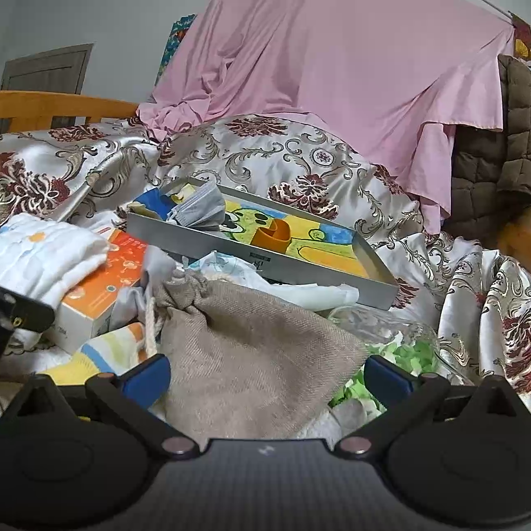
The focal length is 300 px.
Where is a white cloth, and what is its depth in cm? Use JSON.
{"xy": [217, 266], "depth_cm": 27.9}
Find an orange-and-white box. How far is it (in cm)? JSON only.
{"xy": [83, 312], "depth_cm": 16.7}
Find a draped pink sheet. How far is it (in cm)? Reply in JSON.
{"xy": [380, 70], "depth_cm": 86.0}
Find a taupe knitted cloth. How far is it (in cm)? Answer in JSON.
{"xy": [258, 364], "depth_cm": 16.5}
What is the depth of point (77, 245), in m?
0.18
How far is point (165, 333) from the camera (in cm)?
17.2
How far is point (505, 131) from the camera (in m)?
0.55
